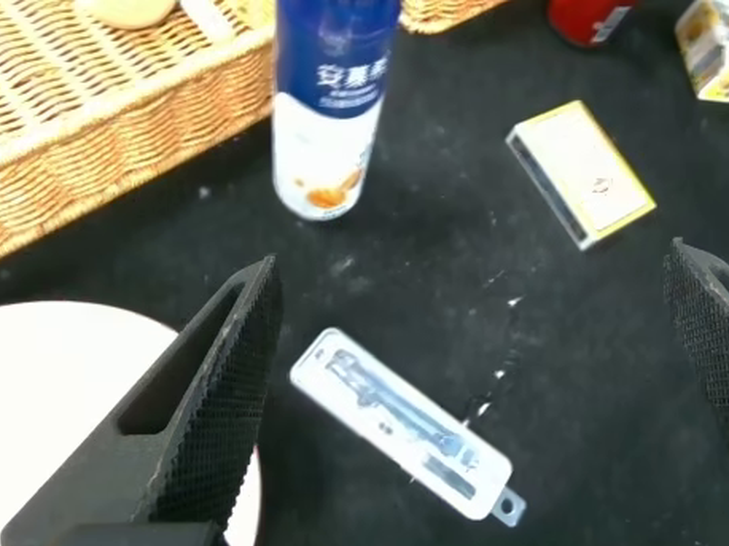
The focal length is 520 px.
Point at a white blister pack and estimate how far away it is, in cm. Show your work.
Position in the image: (374, 403)
Edges: (305, 350), (521, 514)
Size in the image = √((521 - 305)² + (514 - 350)²) = 271 px
Actual size ≈ 14.5 cm
Depth = focal length × actual size / size in the image = 520 × 14.5 / 271 = 27.8 cm
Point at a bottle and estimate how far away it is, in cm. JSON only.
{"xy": [336, 32], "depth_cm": 17.8}
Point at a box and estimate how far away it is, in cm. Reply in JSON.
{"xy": [715, 31], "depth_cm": 41.6}
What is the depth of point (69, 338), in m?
0.204
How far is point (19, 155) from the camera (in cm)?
21.4
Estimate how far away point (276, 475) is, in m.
0.252
